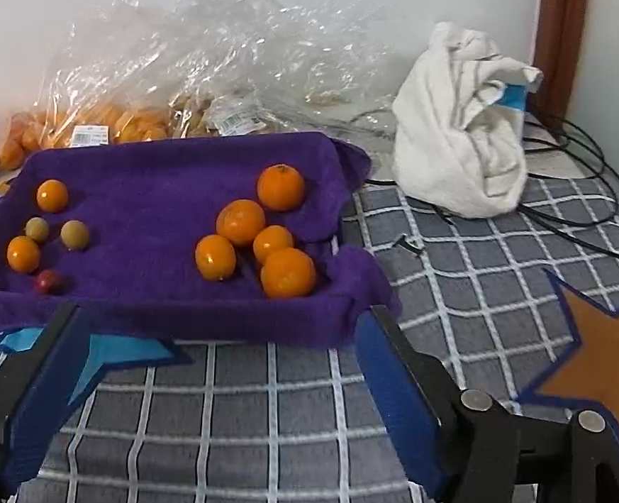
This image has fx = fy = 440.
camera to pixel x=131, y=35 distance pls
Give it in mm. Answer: Approx. 439 millimeters.
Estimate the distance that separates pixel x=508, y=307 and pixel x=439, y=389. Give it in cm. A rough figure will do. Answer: Approx. 27 centimeters.
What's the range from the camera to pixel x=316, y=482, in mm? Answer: Approx. 241 millimeters.
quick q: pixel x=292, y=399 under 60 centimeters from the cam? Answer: Yep.
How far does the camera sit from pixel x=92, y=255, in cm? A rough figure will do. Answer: Approx. 36 centimeters.
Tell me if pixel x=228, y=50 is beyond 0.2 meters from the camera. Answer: Yep.
